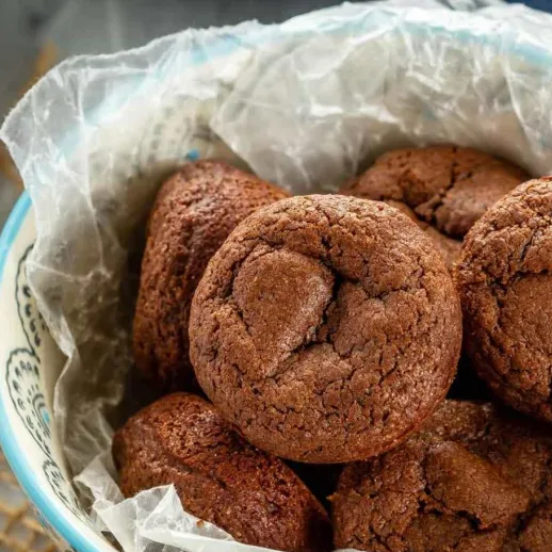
Query: How wide is the chocolate brownie bite near (326, 327), so I know how far to open the claw?
Result: approximately 0.050 metres
Query: Work out how far the chocolate brownie bite near (326, 327) is from the camera's viewpoint.
Result: approximately 0.307 metres
